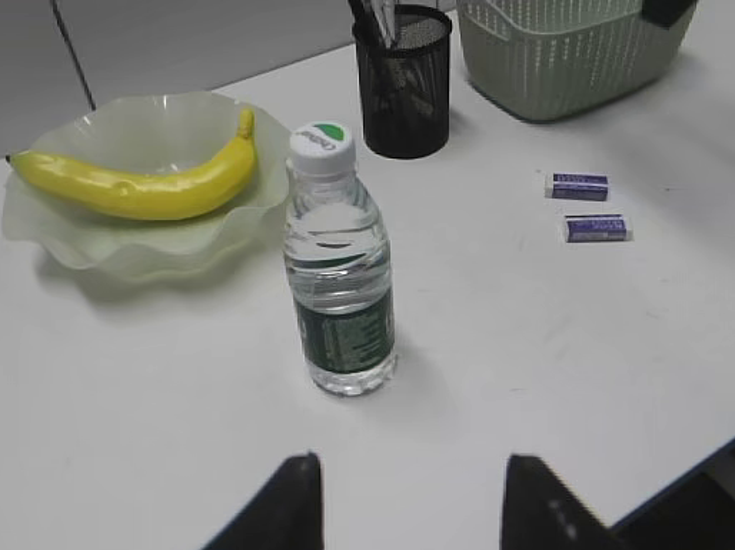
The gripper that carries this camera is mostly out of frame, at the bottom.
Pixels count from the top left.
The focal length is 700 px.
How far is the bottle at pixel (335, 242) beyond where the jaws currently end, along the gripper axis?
24.3 centimetres

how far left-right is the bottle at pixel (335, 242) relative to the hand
left 3.5 centimetres

